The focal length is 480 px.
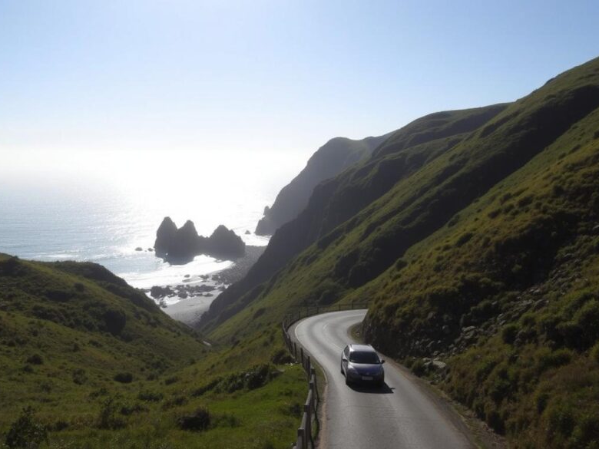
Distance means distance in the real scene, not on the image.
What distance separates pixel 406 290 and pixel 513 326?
11.6 metres

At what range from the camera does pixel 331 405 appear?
18673 mm

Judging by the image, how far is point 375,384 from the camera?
21703 millimetres

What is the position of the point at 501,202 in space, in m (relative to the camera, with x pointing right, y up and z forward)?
(15.14, 1.67, 37.02)

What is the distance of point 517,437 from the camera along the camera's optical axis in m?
14.2

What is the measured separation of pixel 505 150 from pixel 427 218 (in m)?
14.0

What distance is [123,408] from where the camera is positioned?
74.4 ft

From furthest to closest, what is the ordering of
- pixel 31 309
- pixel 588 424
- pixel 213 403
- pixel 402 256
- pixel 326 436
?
pixel 402 256
pixel 31 309
pixel 213 403
pixel 326 436
pixel 588 424

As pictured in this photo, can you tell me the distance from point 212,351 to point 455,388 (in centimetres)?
5070

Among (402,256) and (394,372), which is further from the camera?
(402,256)

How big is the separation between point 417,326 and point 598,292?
11012mm

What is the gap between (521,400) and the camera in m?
15.4

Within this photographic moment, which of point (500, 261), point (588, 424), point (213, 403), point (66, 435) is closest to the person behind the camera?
point (588, 424)

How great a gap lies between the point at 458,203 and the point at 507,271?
4356 centimetres

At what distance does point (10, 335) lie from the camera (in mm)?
40762

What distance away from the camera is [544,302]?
20671 mm

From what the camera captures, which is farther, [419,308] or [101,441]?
[419,308]

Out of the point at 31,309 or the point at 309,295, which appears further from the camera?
the point at 309,295

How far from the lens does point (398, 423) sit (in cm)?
1641

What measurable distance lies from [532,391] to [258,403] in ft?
33.5

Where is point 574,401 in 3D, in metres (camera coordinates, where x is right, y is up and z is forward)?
(7.25, -4.69, 13.13)

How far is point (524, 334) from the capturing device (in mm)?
18715

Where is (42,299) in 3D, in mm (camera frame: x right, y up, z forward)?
(-32305, -9467, 58809)
